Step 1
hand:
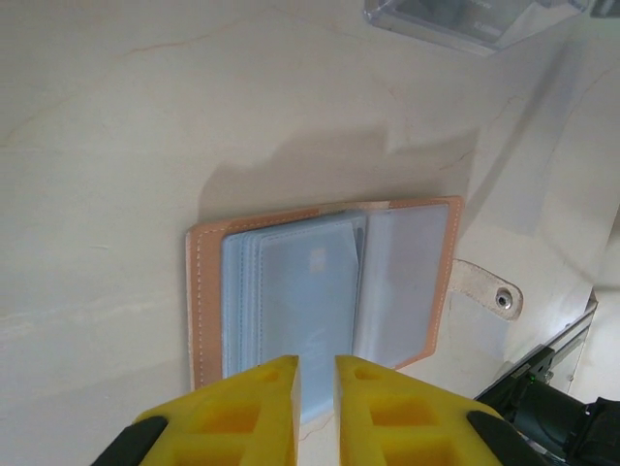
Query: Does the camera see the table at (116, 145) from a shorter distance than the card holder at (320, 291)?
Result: Yes.
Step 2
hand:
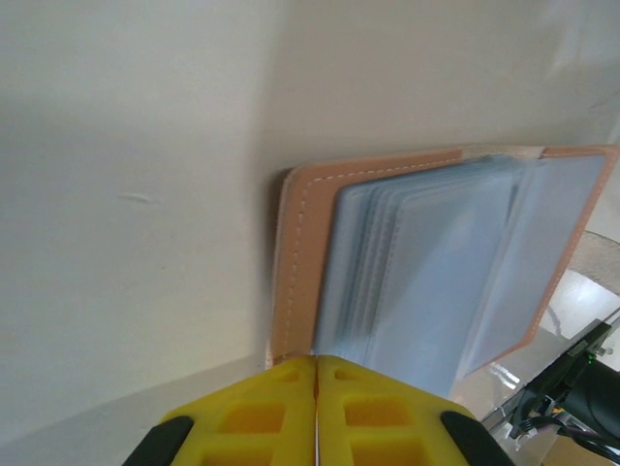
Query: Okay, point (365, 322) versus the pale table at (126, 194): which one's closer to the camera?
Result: pale table at (126, 194)
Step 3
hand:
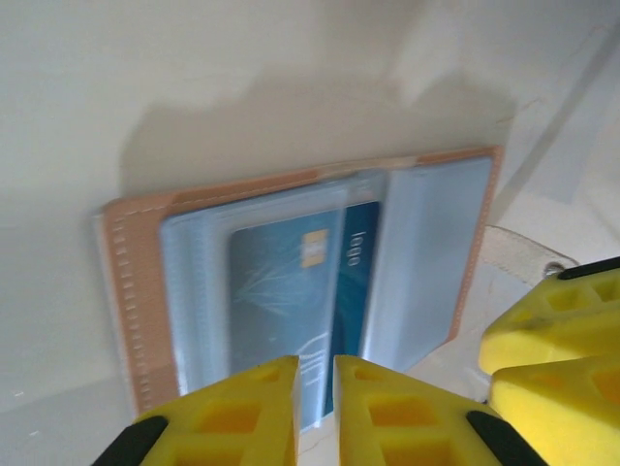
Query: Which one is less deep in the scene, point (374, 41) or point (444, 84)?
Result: point (374, 41)
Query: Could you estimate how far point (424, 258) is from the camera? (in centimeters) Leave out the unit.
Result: 15.3
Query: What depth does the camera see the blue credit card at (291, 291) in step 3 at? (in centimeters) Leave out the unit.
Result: 11.3
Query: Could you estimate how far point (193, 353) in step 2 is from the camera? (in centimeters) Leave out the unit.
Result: 8.1
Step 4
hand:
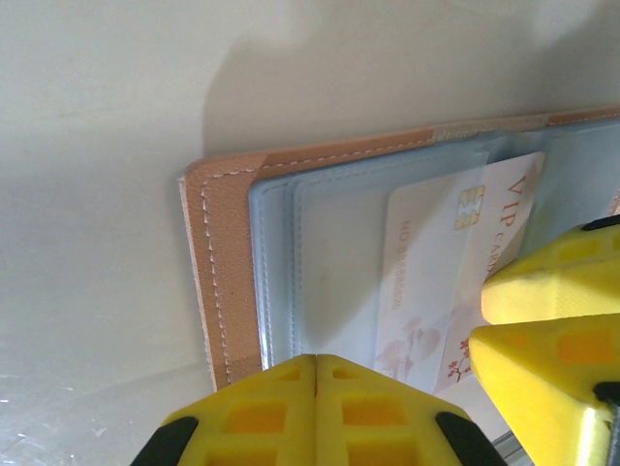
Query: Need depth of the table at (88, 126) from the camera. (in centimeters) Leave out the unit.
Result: 6.1
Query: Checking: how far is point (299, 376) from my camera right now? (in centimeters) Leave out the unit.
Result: 8.0
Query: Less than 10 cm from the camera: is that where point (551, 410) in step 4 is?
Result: Yes.
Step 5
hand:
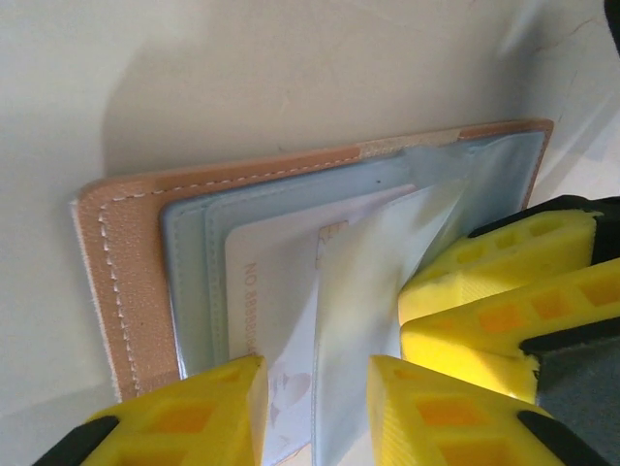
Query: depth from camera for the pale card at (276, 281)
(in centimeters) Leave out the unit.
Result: 8.9
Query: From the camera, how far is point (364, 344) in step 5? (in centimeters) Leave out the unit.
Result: 12.3
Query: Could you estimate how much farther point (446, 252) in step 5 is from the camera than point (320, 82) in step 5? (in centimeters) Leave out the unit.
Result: 5.4
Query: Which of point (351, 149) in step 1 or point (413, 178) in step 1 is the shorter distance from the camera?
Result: point (351, 149) in step 1
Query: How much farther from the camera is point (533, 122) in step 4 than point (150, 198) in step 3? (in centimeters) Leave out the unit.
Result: 2.0
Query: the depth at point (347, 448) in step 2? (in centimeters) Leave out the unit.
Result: 5.5
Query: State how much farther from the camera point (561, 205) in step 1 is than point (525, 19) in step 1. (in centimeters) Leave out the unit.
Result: 14.2
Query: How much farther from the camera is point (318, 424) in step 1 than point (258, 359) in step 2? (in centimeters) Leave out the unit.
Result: 11.7
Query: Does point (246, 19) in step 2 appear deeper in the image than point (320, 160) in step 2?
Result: No.
